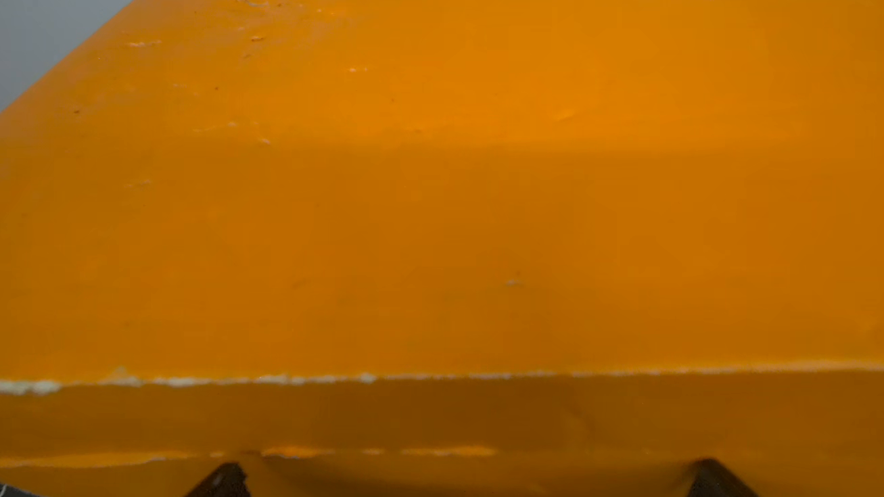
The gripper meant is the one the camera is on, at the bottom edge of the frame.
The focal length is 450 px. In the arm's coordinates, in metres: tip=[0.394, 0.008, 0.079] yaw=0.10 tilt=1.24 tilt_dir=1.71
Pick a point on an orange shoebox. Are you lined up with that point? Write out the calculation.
Orange shoebox: pixel (506, 184)
Going straight down, the gripper lands at: (474, 486)
Offset right in the image ≈ 0.012 m
Offset up in the image ≈ 0.037 m
Image right, in the arm's axes = (cos(yaw), sin(yaw)) = (cos(0.10), sin(0.10)) = (0.995, 0.100)
Image up, in the arm's axes = (-sin(yaw), cos(yaw)) = (-0.100, 0.995)
Move = offset right × image right + offset up × image up = 0.012 × (0.995, 0.100) + 0.037 × (-0.100, 0.995) = (0.008, 0.038) m
New position = tip + move = (0.394, 0.008) + (0.008, 0.038) = (0.402, 0.046) m
Length of the move = √(0.008² + 0.038²) = 0.039 m
Lined up (within 0.02 m)? 0.039 ≥ 0.02, so no
